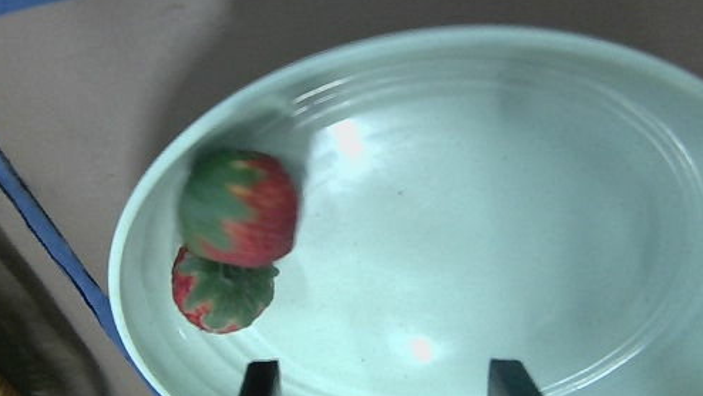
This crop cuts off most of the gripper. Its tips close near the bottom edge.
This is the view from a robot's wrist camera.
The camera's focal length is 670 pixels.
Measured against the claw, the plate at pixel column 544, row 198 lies right.
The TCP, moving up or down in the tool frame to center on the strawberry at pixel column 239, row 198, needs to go 1.7 inches up.
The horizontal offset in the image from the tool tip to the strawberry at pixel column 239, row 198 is 1.5 inches to the left.
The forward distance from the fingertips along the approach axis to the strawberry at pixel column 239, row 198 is 0.7 inches.
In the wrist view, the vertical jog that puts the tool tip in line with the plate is 1.6 inches up.
